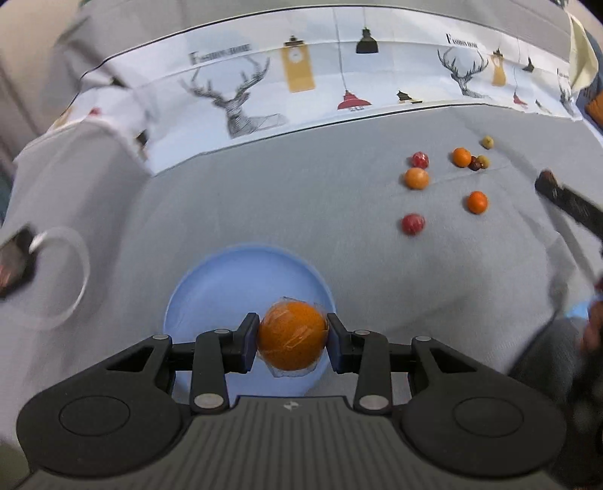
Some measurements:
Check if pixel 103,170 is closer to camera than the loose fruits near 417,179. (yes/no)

yes

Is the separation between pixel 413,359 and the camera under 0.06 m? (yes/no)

no

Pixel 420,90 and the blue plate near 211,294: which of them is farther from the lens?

Pixel 420,90 is the farther one.

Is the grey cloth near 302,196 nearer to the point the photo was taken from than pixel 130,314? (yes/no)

no

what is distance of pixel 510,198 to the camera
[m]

I'd estimate 0.396 m.

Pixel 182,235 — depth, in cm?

Roughly 39.6 cm from the viewpoint.

